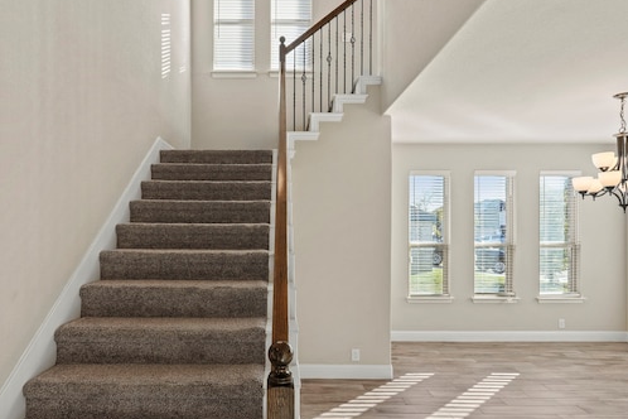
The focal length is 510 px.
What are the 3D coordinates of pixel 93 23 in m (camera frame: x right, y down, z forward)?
(-1.38, -1.17, 3.18)

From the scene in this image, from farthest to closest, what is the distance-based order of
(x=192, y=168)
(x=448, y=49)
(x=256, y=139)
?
1. (x=256, y=139)
2. (x=192, y=168)
3. (x=448, y=49)

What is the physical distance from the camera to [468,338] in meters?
7.00

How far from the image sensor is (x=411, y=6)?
4045mm

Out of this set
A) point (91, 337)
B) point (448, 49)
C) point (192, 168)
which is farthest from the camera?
point (192, 168)

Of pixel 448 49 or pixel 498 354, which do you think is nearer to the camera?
pixel 448 49

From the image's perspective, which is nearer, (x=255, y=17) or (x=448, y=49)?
(x=448, y=49)

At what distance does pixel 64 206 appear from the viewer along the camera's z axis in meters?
2.75

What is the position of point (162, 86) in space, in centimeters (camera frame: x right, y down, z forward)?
(-147, -119, 492)

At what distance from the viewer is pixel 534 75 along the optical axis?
395 cm

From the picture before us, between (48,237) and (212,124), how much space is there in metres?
3.89

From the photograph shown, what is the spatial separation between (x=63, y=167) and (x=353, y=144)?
3.12 m

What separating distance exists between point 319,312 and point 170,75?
288 cm

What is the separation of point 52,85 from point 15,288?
1065mm

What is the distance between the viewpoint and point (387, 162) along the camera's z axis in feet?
17.2

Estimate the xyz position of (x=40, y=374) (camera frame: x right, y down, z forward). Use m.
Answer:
(-1.29, 0.78, 2.32)

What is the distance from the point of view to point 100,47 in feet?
10.8

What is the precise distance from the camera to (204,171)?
14.8 ft

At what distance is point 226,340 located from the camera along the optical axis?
99.8 inches

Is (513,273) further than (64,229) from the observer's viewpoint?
Yes

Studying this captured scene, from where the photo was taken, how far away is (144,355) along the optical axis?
2.52 metres

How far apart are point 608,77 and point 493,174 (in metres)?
3.23

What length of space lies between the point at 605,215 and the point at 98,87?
671 cm
